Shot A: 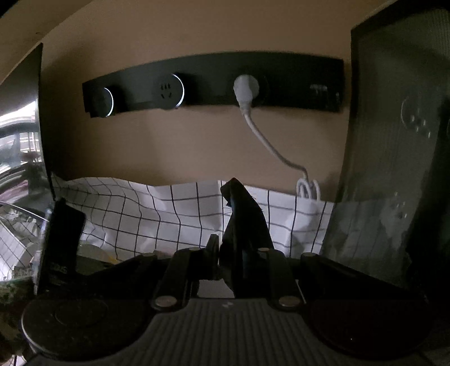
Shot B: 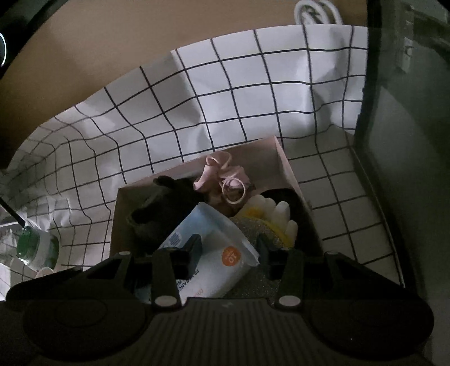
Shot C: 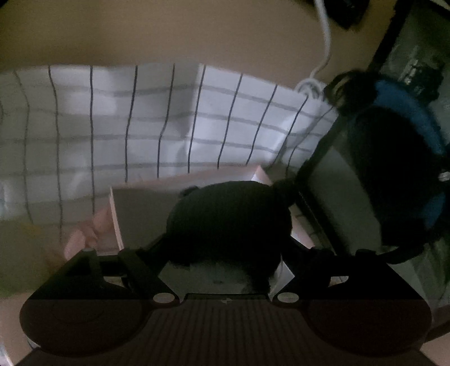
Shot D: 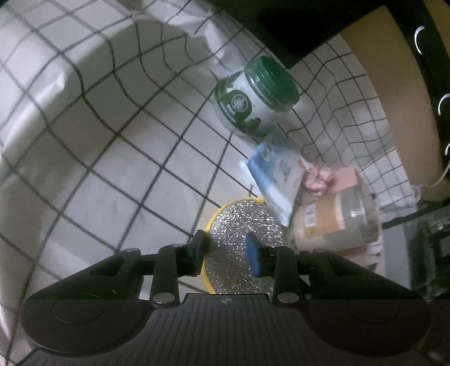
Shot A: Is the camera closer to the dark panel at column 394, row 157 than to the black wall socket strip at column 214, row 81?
yes
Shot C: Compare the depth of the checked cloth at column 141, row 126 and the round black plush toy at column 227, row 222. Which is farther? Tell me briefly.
The checked cloth is further away.
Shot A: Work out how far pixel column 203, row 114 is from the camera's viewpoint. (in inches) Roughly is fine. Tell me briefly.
It's 13 inches away.
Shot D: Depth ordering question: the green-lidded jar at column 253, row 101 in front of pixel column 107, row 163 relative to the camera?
no
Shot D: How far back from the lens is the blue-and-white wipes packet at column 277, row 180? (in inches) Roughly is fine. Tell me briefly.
It's roughly 10 inches from the lens.
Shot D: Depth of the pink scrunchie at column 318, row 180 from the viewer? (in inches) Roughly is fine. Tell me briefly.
Maybe 12 inches.
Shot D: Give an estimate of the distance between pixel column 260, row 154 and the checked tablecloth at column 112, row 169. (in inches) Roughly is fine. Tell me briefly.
The distance is about 6 inches.
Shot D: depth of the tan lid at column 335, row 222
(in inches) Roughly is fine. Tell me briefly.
Roughly 8 inches.
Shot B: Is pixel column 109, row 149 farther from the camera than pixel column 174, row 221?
yes
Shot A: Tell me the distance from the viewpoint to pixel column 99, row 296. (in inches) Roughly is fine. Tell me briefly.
The depth is 2 inches.
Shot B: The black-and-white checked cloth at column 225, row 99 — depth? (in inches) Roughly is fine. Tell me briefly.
Close to 9 inches.
